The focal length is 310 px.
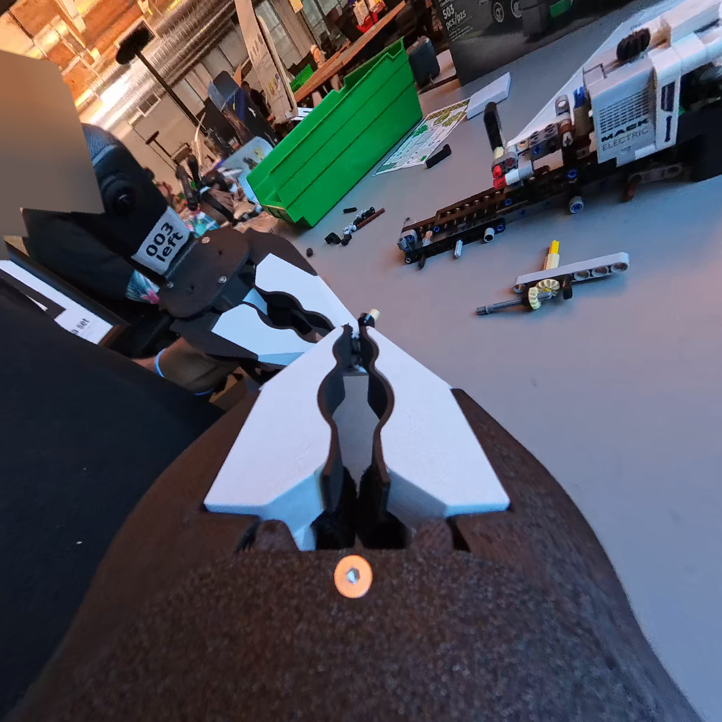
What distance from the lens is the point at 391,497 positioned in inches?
2.77

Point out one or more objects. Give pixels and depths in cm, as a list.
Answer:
- green bin (341, 140): 47.6 cm
- tan pin (374, 313): 16.0 cm

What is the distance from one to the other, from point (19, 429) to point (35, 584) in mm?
76

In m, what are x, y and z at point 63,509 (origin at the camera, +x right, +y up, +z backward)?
(-0.150, -0.075, -0.155)

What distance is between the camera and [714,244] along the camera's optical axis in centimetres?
15.1

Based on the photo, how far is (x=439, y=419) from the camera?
8.4 centimetres

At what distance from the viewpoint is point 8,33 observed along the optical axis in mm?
3697

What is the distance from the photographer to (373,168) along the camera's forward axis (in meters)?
0.515

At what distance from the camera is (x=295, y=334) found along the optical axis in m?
0.175

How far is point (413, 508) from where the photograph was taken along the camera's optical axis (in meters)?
0.067

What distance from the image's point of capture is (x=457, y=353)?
0.658 feet

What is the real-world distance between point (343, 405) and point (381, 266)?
0.158 metres

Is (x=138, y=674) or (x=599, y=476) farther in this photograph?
(x=599, y=476)

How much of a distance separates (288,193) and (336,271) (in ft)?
0.646

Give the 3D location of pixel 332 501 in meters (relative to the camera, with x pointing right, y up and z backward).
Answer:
(-0.007, -0.035, -0.077)

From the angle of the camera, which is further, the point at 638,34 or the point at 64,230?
the point at 64,230

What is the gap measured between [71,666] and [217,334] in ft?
0.537

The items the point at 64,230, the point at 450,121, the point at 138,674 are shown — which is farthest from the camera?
the point at 64,230
